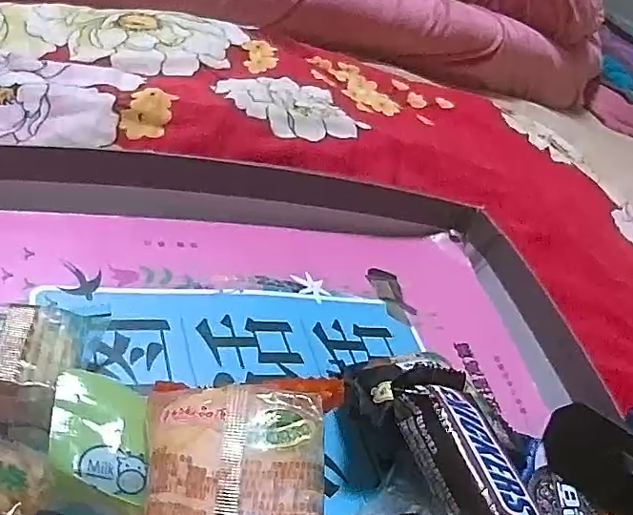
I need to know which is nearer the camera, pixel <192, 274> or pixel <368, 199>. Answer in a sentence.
Pixel <192, 274> is nearer.
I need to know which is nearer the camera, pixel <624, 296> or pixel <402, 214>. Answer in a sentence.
Pixel <402, 214> is nearer.
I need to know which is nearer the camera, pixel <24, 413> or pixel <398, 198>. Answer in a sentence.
Pixel <24, 413> is nearer.
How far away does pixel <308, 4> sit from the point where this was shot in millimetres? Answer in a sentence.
The depth is 601 mm.
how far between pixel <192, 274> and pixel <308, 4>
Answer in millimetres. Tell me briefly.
approx 459 mm
